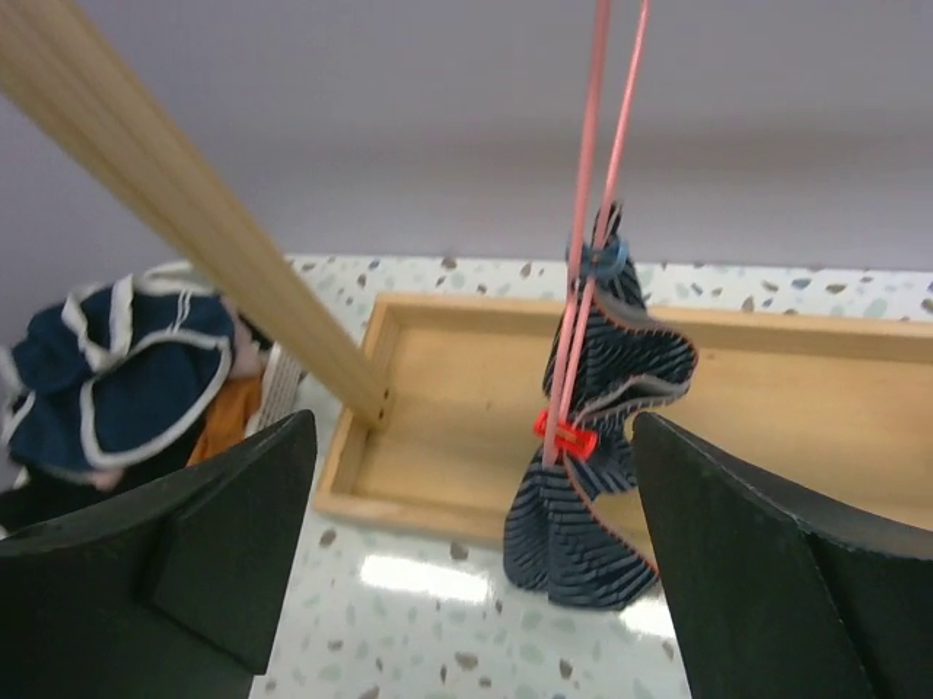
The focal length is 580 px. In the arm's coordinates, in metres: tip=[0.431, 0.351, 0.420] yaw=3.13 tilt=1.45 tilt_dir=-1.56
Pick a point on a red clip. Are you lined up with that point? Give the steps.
Red clip: at (575, 440)
Spot straight below the gripper: (550, 586)
Gap right in the picture ≈ 0.024 m
Gap up in the picture ≈ 0.038 m
Picture right, in the arm's axes = (cos(yaw), sin(yaw)) = (cos(3.13), sin(3.13)) = (-1.000, 0.012)
Picture up, in the arm's axes = (-sin(yaw), cos(yaw)) = (-0.012, -1.000)
Move = gap right × picture right + gap up × picture up = 0.024 × (-1.000, 0.012) + 0.038 × (-0.012, -1.000) = (-0.024, -0.038) m
New position = tip + move = (0.431, 0.351) + (-0.024, -0.038) = (0.407, 0.313) m
Length of the move = √((-0.024)² + (-0.038)²) = 0.045 m
Lined up (within 0.02 m)? 0.045 ≥ 0.02, so no
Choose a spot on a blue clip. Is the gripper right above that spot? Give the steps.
Blue clip: at (604, 262)
Spot straight below the gripper: (550, 586)
Gap right in the picture ≈ 0.045 m
Gap up in the picture ≈ 0.104 m
Picture right, in the arm's axes = (cos(yaw), sin(yaw)) = (cos(3.13), sin(3.13)) = (-1.000, 0.012)
Picture up, in the arm's axes = (-sin(yaw), cos(yaw)) = (-0.012, -1.000)
Move = gap right × picture right + gap up × picture up = 0.045 × (-1.000, 0.012) + 0.104 × (-0.012, -1.000) = (-0.046, -0.103) m
New position = tip + move = (0.431, 0.351) + (-0.046, -0.103) = (0.385, 0.248) m
Length of the move = √((-0.046)² + (-0.103)²) = 0.113 m
Lined up (within 0.02 m)? 0.113 ≥ 0.02, so no
